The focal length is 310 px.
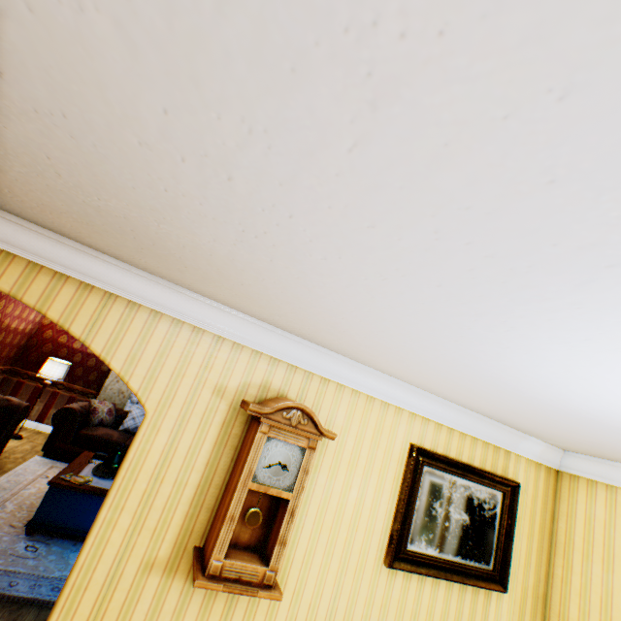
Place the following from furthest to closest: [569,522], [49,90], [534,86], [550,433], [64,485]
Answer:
[64,485], [569,522], [550,433], [49,90], [534,86]

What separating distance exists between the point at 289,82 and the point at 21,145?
3.68 feet

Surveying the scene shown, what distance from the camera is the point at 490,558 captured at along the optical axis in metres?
3.00

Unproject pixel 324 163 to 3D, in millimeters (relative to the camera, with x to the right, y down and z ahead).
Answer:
(31, -328, 693)

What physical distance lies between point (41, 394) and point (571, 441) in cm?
971

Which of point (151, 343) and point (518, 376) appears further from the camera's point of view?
point (151, 343)

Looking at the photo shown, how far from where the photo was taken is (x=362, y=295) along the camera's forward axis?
131cm

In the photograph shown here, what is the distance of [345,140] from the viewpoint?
62 cm

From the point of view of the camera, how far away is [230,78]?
575 millimetres

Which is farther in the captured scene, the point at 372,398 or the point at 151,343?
the point at 372,398

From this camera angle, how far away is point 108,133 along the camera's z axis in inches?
33.7

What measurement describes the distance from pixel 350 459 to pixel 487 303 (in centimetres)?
211

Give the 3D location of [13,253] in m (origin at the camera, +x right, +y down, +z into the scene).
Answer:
(-1.96, -0.37, 2.05)

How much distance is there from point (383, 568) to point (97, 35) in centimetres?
352

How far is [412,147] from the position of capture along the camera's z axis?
0.58 metres

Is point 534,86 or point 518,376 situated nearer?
point 534,86

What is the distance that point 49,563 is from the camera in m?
3.70

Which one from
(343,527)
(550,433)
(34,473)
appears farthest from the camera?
(34,473)

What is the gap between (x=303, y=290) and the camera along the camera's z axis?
4.91 ft

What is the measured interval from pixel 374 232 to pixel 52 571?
5.28 m

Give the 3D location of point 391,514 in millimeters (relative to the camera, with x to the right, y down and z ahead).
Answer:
(709, 1788, 2719)

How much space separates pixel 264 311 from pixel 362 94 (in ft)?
5.64

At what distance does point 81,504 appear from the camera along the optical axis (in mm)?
4262
